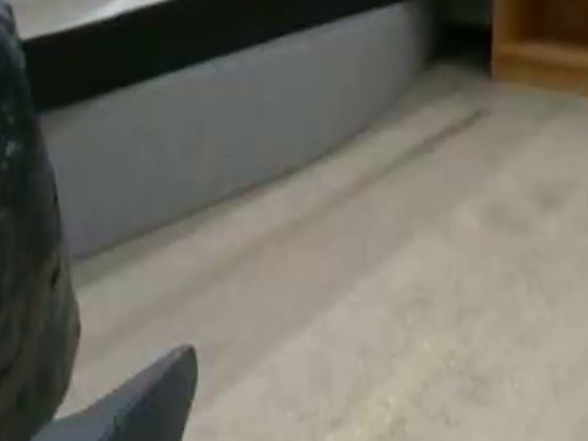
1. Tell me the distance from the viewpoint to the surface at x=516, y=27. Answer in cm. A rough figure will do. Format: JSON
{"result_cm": 163}
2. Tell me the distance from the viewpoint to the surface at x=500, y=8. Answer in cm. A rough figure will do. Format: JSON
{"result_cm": 157}
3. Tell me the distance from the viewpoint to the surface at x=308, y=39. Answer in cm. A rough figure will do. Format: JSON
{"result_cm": 119}
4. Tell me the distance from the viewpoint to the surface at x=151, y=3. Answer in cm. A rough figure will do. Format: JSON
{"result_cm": 92}
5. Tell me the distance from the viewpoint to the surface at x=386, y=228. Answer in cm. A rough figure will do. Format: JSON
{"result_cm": 99}
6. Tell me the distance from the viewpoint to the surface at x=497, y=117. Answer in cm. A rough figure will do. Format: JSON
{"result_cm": 138}
